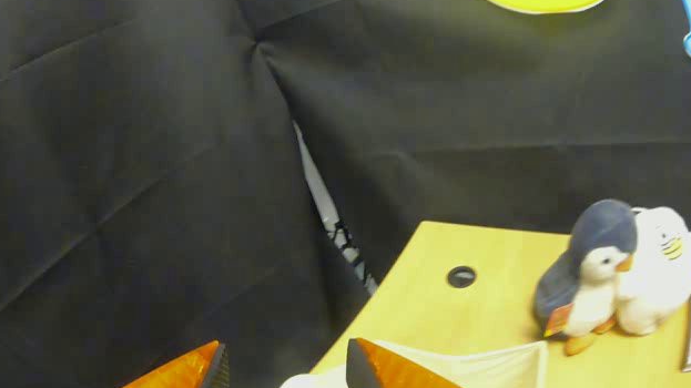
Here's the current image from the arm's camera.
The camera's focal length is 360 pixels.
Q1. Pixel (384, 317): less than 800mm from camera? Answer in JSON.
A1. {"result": true}

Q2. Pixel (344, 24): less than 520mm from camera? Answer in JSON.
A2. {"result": false}

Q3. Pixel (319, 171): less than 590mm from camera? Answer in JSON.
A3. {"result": false}

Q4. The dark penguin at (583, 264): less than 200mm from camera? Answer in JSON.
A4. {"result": false}

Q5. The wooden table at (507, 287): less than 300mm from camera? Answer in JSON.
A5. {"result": false}

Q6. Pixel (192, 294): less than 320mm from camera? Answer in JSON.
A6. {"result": false}

